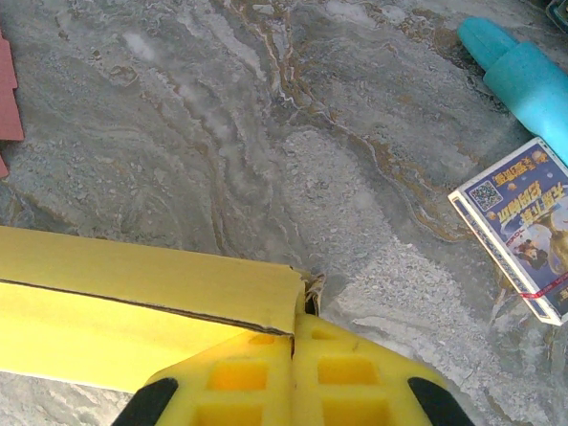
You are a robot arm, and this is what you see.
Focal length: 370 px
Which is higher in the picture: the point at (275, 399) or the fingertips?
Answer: The fingertips
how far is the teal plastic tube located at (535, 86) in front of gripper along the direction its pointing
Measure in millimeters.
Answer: 148 mm
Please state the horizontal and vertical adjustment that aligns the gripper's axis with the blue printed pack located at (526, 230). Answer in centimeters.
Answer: Right 13.2 cm / down 3.3 cm
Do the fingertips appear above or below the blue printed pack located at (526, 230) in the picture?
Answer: Below
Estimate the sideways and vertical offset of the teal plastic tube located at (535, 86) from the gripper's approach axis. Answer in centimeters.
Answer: Right 14.1 cm / up 3.9 cm
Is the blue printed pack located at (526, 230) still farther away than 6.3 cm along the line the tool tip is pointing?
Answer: Yes
